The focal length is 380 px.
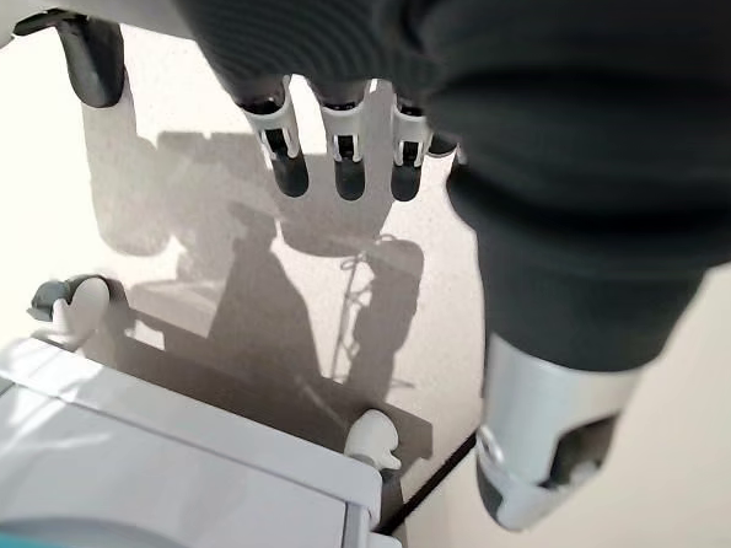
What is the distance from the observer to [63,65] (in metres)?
0.593

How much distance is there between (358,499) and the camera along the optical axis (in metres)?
0.565

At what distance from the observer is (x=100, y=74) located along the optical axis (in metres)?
0.558

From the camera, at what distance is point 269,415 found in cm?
75.6
